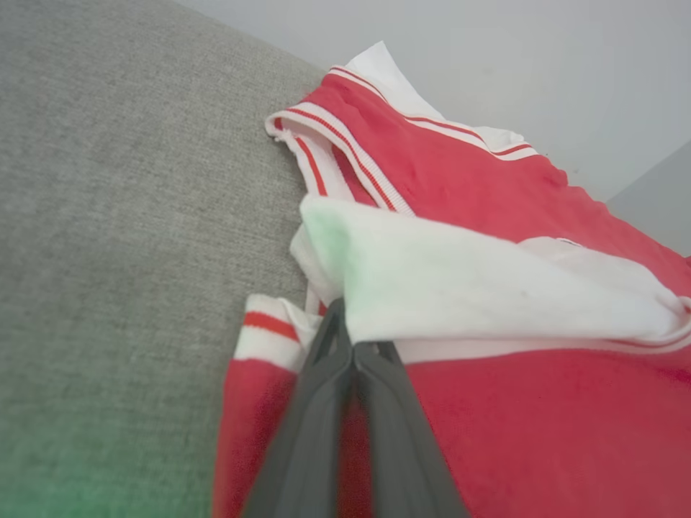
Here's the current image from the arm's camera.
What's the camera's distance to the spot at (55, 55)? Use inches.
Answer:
roughly 4.9 in
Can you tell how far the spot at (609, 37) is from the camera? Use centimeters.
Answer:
roughly 35.6 cm
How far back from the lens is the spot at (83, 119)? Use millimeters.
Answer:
roughly 113 mm
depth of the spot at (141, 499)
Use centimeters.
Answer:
roughly 6.8 cm
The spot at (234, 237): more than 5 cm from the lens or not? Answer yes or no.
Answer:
yes
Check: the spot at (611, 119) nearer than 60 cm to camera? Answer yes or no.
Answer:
yes
